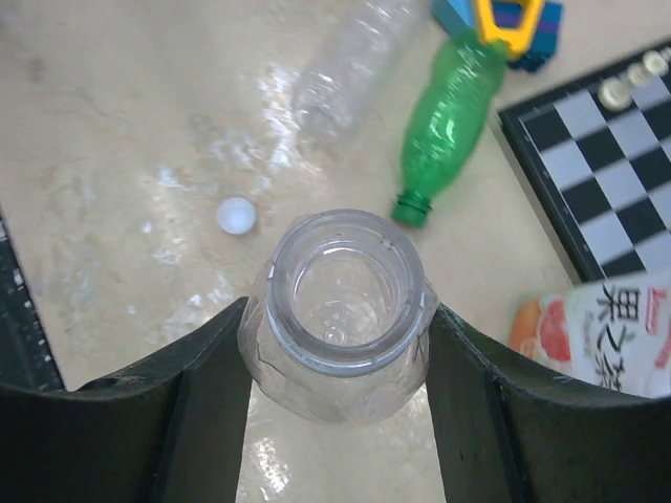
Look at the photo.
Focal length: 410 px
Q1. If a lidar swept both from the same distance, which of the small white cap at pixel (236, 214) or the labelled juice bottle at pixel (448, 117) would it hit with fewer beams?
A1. the small white cap

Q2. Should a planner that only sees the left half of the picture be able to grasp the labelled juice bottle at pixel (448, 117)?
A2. no

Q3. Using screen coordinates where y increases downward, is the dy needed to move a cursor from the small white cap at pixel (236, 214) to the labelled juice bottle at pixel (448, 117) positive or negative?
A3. negative

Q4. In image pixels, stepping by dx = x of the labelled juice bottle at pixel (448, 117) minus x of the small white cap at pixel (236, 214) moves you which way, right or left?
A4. right

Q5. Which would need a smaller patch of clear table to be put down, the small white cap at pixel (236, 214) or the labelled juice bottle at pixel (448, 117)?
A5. the small white cap

